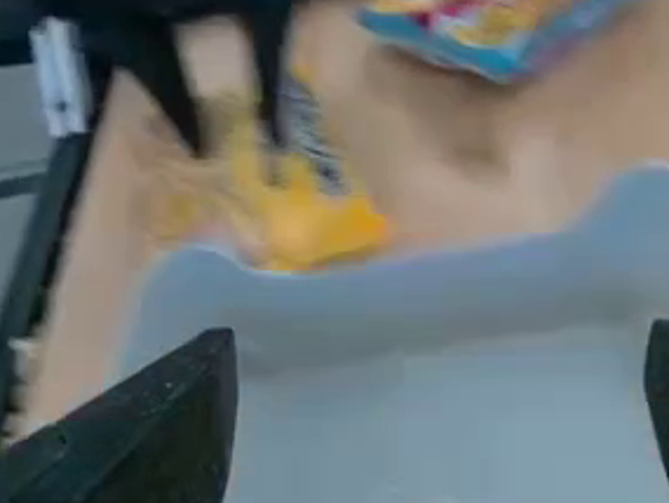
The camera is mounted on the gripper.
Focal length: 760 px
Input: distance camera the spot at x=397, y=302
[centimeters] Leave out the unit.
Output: 29.0
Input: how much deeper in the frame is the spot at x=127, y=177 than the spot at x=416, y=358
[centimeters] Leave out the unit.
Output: 12.9
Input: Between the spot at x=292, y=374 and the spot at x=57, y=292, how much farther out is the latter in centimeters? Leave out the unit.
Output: 7.2
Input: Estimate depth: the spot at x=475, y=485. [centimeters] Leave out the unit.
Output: 27.0
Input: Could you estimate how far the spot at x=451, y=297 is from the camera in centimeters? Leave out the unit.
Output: 29.0
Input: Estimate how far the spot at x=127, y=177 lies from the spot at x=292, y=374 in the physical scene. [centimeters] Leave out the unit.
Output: 18.3
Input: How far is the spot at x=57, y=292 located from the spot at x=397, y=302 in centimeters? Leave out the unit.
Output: 19.1
